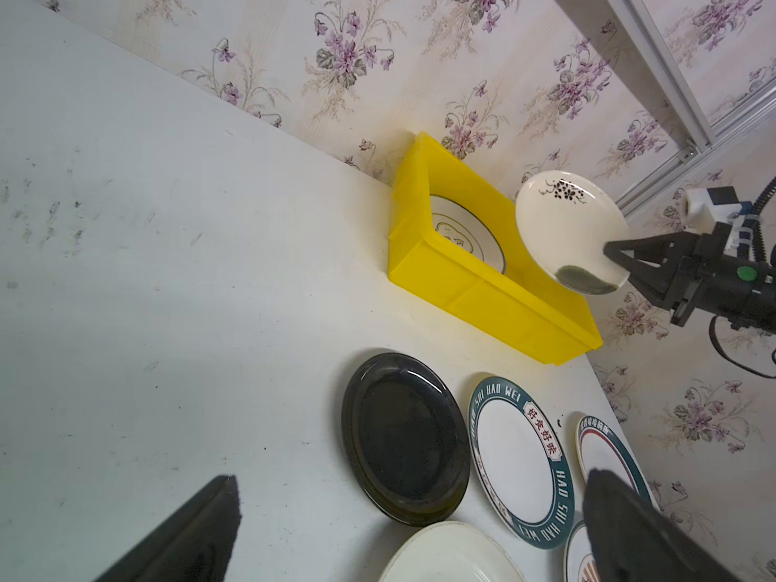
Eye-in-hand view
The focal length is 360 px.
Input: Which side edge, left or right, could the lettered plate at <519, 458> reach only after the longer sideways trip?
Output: Left
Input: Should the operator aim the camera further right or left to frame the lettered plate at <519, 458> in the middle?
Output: Right
